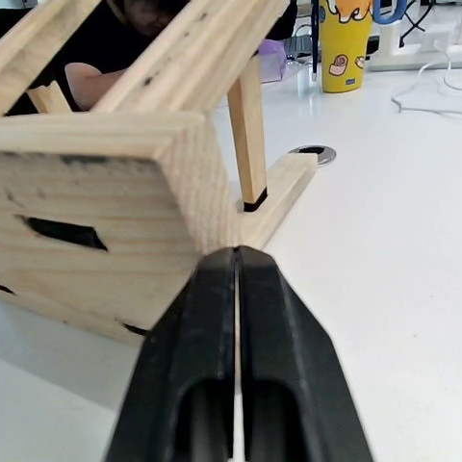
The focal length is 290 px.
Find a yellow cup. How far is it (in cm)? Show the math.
Location: (346, 19)
Edge pixels: (320, 46), (366, 46)
Span in the image = 366 - 320 = 46 px
Actual span ≈ 7.1 cm
Distance = focal length · actual span / span in the image = 290 · 7.1 / 46 = 44.8 cm
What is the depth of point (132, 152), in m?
0.073
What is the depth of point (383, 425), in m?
0.126
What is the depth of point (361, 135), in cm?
35.9
